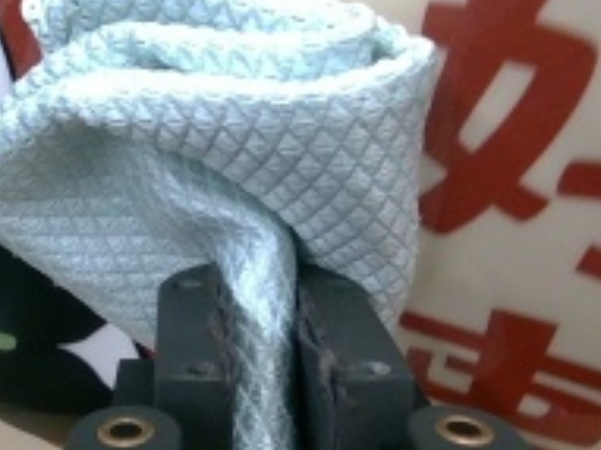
Could you check if the cloth at (209, 108) is closer to the camera than 7 in? -> Yes
Could you check if the surface at (143, 206) is closer to the camera than 5.3 in? -> Yes
Could you check if the surface at (505, 48) is closer to the camera than 7 in? -> Yes
Could you check if the surface at (262, 272) is closer to the camera than 2 in? -> No
Could you check if the surface at (36, 445) is closer to the camera than 5 in? -> No
Could you check if the surface at (460, 445) is closer to the camera than 5 in? -> Yes
Please report the distance between the lens and the surface at (338, 95). -> Approximately 3.0 in
What's the depth to the surface at (1, 212)? -> Approximately 3.6 in
